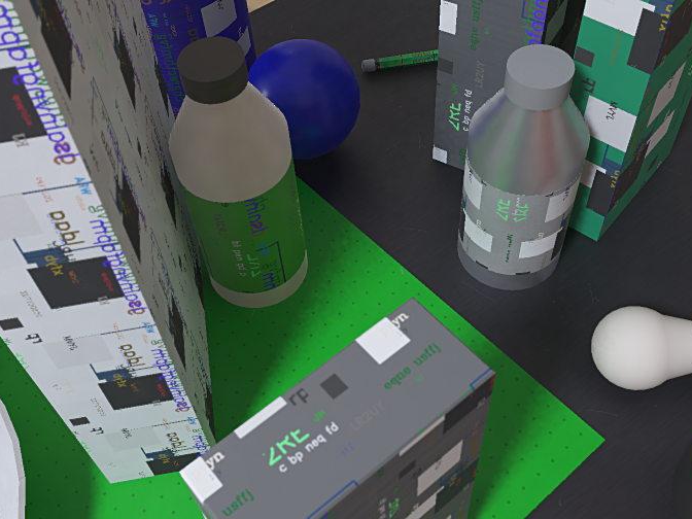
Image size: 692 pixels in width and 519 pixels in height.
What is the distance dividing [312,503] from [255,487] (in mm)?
17

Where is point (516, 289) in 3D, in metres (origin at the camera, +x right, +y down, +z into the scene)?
(0.096, 0.017, 0.474)

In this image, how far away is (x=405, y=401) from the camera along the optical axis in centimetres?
24.9

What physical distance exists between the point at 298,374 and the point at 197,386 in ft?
0.233

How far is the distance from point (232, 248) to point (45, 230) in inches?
6.88

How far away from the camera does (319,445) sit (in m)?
0.242

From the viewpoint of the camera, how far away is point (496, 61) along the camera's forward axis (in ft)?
1.471

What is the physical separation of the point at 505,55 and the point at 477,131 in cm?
6.0

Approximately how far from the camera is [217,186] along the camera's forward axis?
1.275ft

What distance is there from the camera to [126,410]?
35.7 centimetres

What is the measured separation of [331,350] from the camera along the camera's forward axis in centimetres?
45.4

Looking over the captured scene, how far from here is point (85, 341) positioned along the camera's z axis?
31.0 centimetres

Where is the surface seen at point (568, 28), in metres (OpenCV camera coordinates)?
(0.123, -0.128, 0.466)

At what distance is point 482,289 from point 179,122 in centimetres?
19.7

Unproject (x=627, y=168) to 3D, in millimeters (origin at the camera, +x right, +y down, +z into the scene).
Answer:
(151, -49, 453)

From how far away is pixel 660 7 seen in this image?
0.362 meters

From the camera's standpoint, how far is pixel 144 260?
1.015ft
